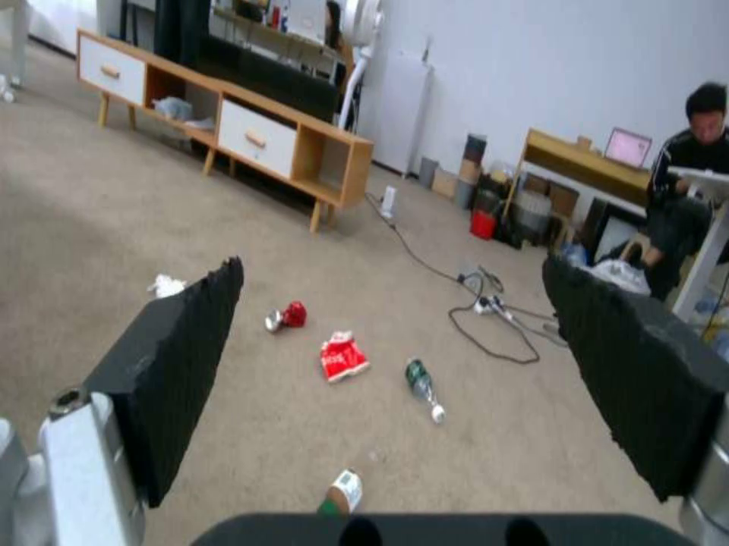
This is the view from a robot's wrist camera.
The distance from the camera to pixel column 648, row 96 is 3.8 meters.
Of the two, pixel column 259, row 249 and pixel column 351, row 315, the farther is pixel column 259, row 249.
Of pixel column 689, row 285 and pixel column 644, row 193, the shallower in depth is pixel column 689, row 285.
